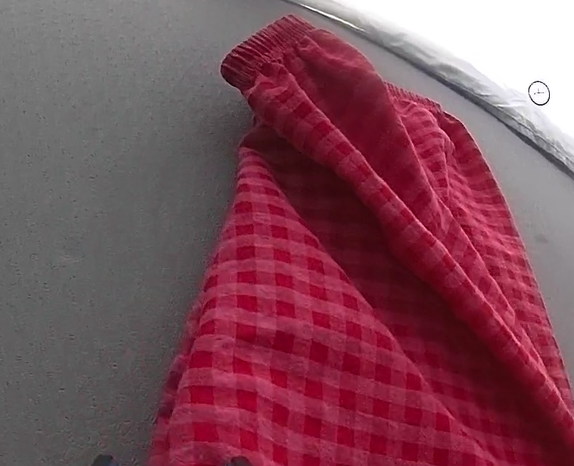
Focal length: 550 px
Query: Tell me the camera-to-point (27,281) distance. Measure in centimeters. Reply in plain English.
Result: Maybe 20.8 cm.
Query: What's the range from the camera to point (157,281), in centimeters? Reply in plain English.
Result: About 23.8 cm from the camera.
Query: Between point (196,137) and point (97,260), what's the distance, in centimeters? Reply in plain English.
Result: Just about 11.5 cm.
